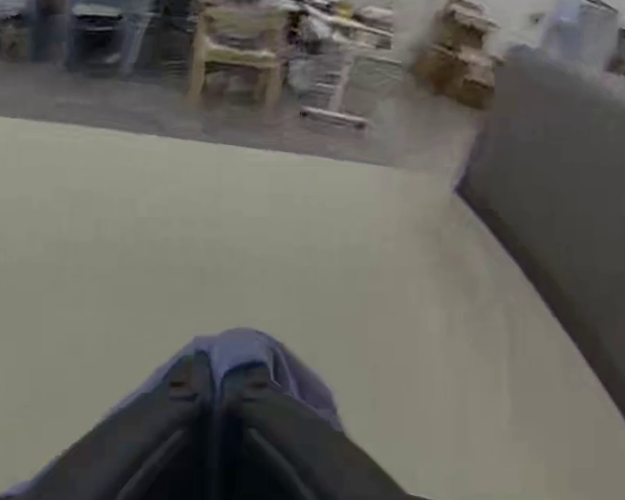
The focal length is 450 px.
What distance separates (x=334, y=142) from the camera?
291.6cm

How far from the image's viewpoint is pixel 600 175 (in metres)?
0.887

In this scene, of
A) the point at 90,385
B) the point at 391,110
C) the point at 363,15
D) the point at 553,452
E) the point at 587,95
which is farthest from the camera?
the point at 391,110

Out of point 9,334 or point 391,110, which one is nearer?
point 9,334

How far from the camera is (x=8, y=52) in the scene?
2843mm

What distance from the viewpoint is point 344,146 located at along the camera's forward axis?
2.908 m

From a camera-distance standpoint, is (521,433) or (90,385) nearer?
(90,385)

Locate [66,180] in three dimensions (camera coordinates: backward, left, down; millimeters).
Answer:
(-901, 560, -147)

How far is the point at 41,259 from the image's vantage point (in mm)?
694

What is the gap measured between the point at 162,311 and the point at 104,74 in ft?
9.754

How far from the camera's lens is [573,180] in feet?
3.176

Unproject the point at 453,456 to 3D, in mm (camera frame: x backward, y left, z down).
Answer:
(-630, -223, 317)

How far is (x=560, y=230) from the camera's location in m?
1.005

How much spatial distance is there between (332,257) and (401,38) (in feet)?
19.216

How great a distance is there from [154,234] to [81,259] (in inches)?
6.40

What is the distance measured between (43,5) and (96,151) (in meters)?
2.534

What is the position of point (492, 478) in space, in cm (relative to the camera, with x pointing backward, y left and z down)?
(-61.0, -28.4, 35.3)

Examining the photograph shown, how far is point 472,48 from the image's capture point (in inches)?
214.36

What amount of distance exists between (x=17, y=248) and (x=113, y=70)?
297.7 cm

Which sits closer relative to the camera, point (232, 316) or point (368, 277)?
point (232, 316)

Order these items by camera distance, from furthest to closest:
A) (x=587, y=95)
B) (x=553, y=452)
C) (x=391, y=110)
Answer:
(x=391, y=110) > (x=587, y=95) > (x=553, y=452)

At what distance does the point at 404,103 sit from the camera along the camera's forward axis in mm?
4375

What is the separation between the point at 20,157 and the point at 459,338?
107.9 cm
